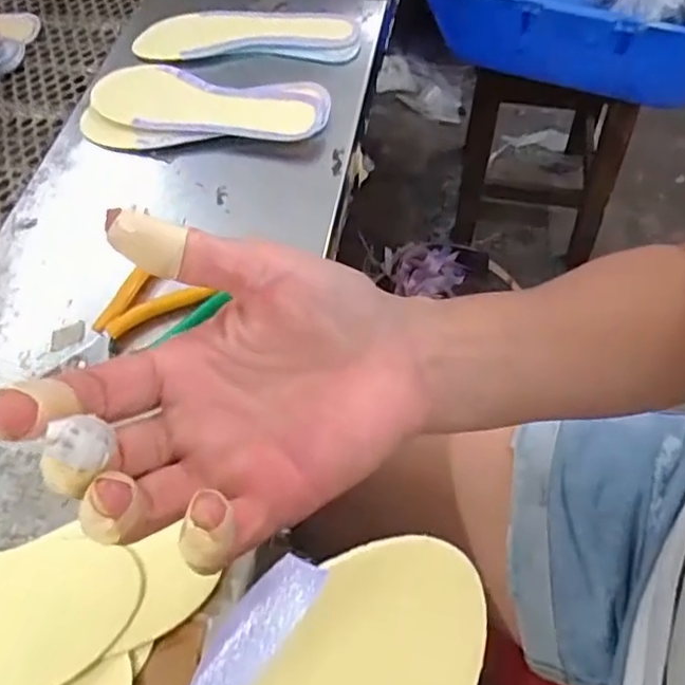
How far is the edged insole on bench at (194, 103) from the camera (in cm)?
51.3
